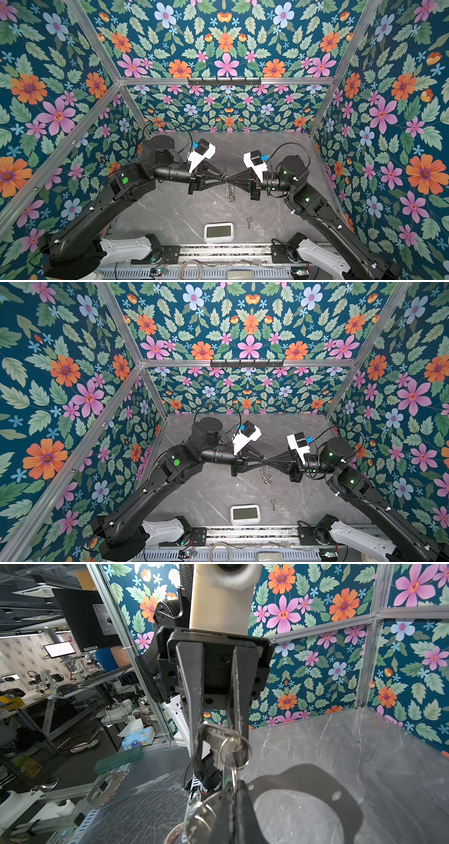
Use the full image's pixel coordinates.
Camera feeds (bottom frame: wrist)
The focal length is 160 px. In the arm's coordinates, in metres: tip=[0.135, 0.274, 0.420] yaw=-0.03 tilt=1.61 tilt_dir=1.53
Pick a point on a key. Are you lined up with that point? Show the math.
Key: at (217, 737)
Where the gripper would land, going straight down: (233, 788)
Offset right in the image ≈ -0.004 m
Offset up in the image ≈ 0.010 m
Image right, in the arm's axes = (cos(yaw), sin(yaw)) = (cos(-0.03), sin(-0.03)) = (1.000, -0.030)
Image up, in the arm's axes = (-sin(yaw), cos(yaw)) = (0.030, 1.000)
Move = offset right × image right + offset up × image up = -0.004 × (1.000, -0.030) + 0.010 × (0.030, 1.000) = (-0.004, 0.010) m
New position = tip + move = (0.135, 0.274) + (-0.004, 0.010) = (0.131, 0.284) m
Length of the move = √((-0.004)² + 0.010²) = 0.011 m
Lined up (within 0.02 m)? 0.011 < 0.02, so yes
